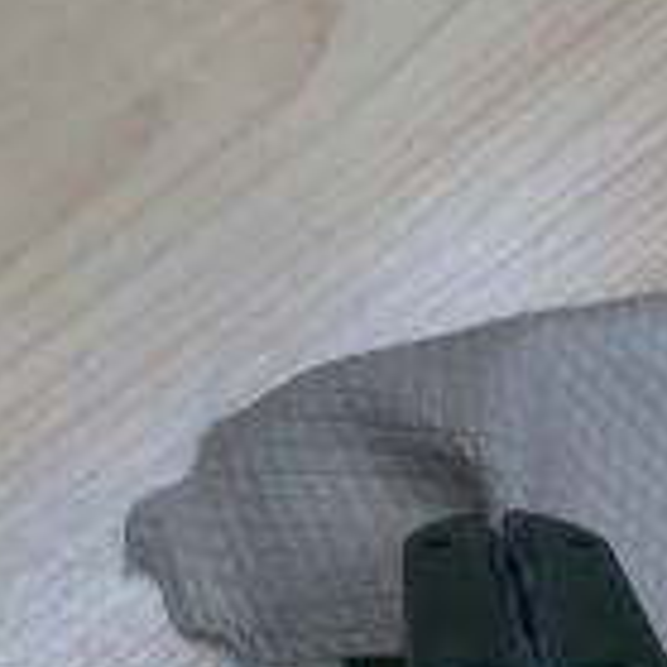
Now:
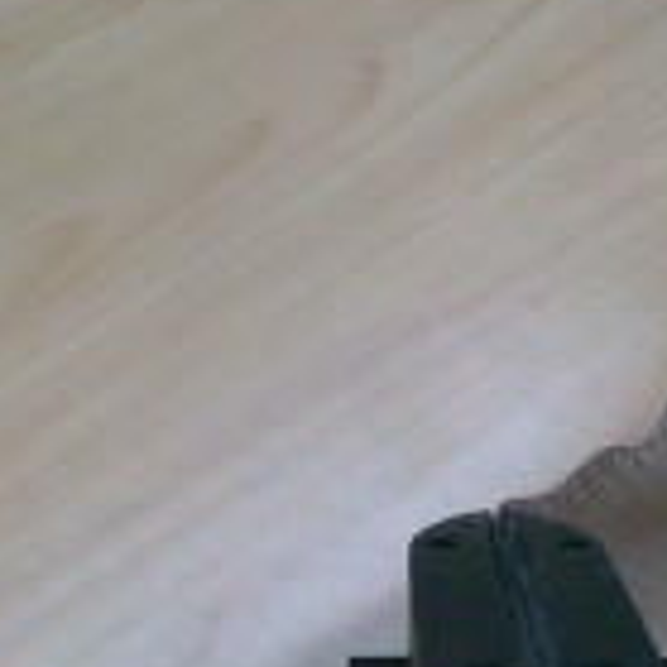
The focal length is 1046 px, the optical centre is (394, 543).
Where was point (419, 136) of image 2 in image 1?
[392, 125]
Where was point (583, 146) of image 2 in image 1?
[635, 138]
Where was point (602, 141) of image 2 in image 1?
[663, 130]
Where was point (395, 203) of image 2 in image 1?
[357, 242]
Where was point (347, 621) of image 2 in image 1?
out of view
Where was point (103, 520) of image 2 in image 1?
out of view
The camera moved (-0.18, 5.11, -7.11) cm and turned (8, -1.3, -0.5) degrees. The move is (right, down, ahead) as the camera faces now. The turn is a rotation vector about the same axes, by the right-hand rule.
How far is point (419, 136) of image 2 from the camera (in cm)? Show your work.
Match in image 1: (392, 125)
Lens distortion: small
Corrected for the turn = (392, 125) rotated by (-8, 1.3, 0.5) degrees = (418, 286)
Parallax in y = 286 − 136 = 150 px
Pixels from centre = 286 − 543 = -257 px
Depth = (focal length × move down − pixels from centre × move ahead) / parallax = (1046 × 5.11 − (-257) × (-7.11)) / 150 = (5345.06 − 1827.27) / 150 = 3517.79 / 150 = 23.5 cm
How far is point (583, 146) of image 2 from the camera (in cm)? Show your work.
Match in image 1: (635, 138)
Lens distortion: small
Corrected for the turn = (635, 138) rotated by (-8, 1.3, 0.5) degrees = (652, 299)
Parallax in y = 299 − 146 = 153 px
Pixels from centre = 299 − 543 = -244 px
Depth = (focal length × move down − pixels from centre × move ahead) / parallax = (1046 × 5.11 − (-244) × (-7.11)) / 153 = (5345.06 − 1734.84) / 153 = 3610.22 / 153 = 23.6 cm
